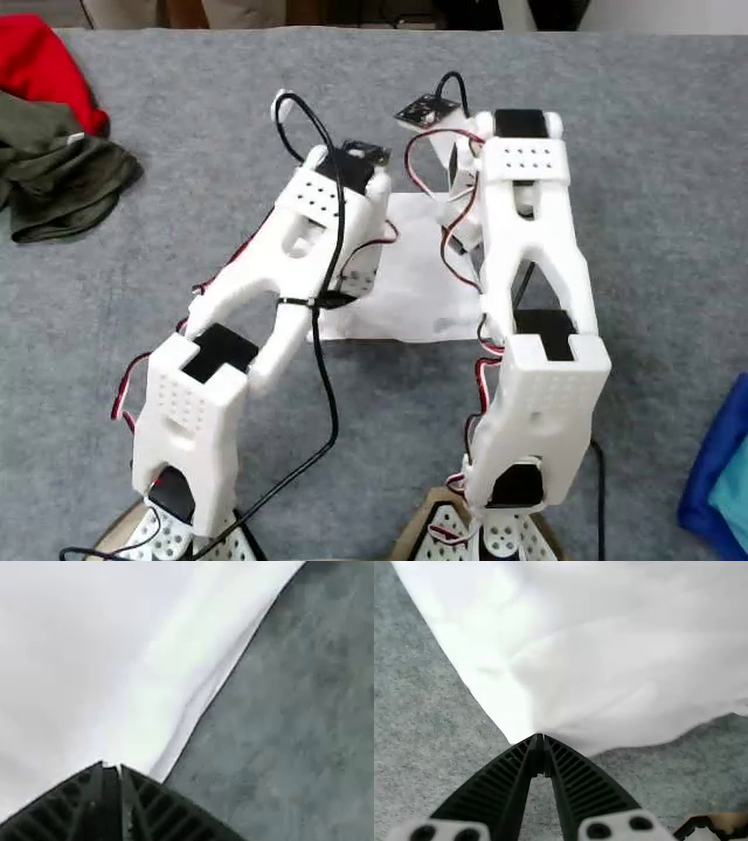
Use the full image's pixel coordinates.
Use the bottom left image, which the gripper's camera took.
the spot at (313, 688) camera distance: 7 inches
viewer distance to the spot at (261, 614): 6 inches
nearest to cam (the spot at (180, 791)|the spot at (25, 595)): The spot at (25, 595)
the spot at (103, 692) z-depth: 7 inches
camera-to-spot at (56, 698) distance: 7 inches
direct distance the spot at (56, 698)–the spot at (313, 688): 3 inches
